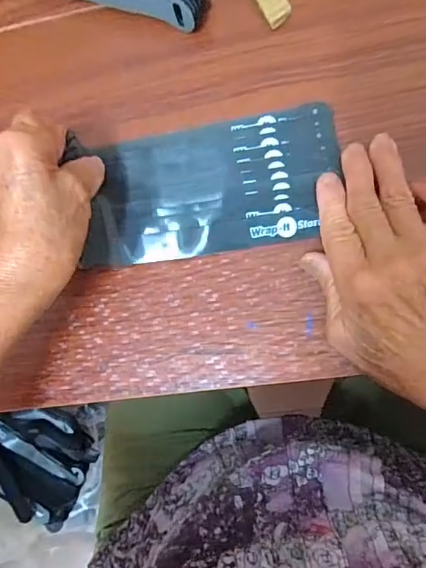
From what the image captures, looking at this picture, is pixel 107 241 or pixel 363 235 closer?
pixel 363 235

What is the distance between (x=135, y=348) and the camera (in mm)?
318

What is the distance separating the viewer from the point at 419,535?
25.1 cm

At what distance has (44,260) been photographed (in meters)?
0.245

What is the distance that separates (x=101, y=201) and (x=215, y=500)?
0.221 metres

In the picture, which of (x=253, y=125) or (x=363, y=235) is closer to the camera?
(x=363, y=235)

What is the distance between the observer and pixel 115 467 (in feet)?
1.334

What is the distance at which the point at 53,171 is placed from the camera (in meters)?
0.255

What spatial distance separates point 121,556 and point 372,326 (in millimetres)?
269

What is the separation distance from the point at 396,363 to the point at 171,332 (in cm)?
15.2

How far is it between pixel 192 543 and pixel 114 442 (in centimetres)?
15.0

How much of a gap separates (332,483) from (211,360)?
4.65 inches

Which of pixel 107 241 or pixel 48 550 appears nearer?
pixel 107 241

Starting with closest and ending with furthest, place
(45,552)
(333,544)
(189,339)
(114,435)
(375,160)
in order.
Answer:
(333,544)
(375,160)
(189,339)
(114,435)
(45,552)

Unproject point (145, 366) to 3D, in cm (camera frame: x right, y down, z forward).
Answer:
(-4.8, 5.9, 31.6)

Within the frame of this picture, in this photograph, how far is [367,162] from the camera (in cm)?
29.1

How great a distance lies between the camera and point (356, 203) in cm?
27.6

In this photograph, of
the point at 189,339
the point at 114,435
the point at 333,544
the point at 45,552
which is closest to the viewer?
the point at 333,544

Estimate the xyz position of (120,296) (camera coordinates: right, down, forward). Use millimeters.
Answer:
(-67, 10, 326)

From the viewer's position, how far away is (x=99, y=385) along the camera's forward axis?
0.320m

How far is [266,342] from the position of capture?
32.3 centimetres

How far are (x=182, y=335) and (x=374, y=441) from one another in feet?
0.599

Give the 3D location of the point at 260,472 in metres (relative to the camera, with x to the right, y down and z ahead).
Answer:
(0.033, 0.132, 0.305)
